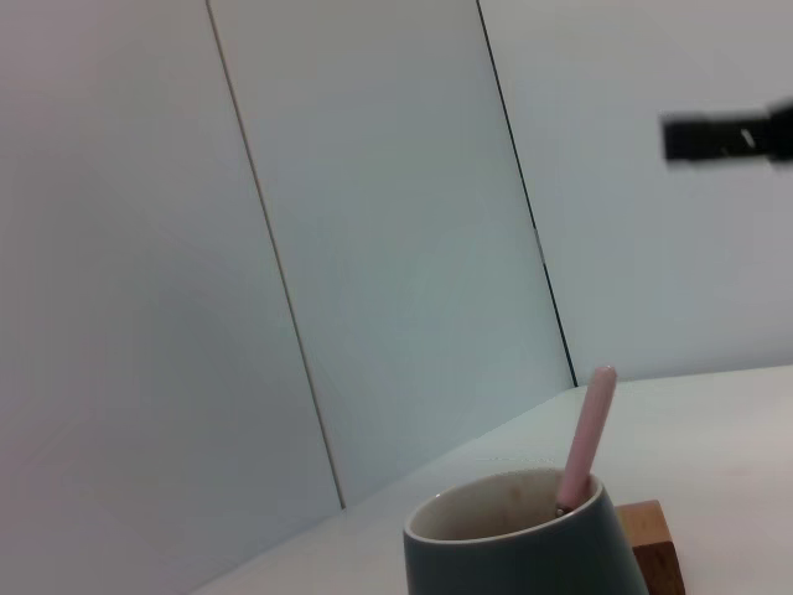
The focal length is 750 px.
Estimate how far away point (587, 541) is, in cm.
26.6
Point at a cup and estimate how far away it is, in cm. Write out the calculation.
Position in the image: (464, 542)
Endpoints: (404, 531), (622, 531)
Size in pixels = 622 - 404 = 218 px
Real size ≈ 8.1 cm
Depth = focal length · real size / size in pixels = 750 · 8.1 / 218 = 27.9 cm
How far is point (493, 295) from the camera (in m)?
0.93
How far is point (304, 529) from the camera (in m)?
0.67
